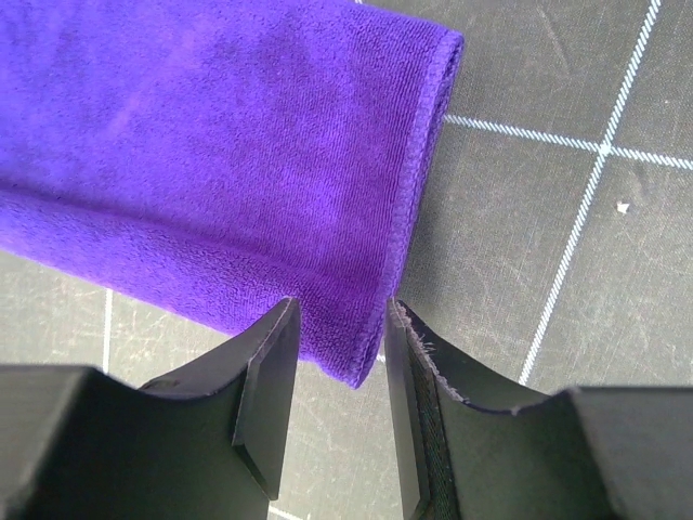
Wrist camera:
[request] How far is the spot at (x=643, y=254) to the spot at (x=476, y=398)? (in inches)
[reply] 5.2 inches
[request] Estimate the camera's range to the spot at (x=596, y=336). (in inches)
[reply] 6.7 inches
[request] What's the camera's distance to the spot at (x=222, y=239)? (in inches)
[reply] 7.1 inches
[request] How far does the spot at (x=410, y=341) sit from the spot at (x=483, y=466)? (in inches)
[reply] 2.0 inches
[request] How far is the spot at (x=396, y=267) located from the spot at (x=222, y=239)? (in inches)
[reply] 3.0 inches
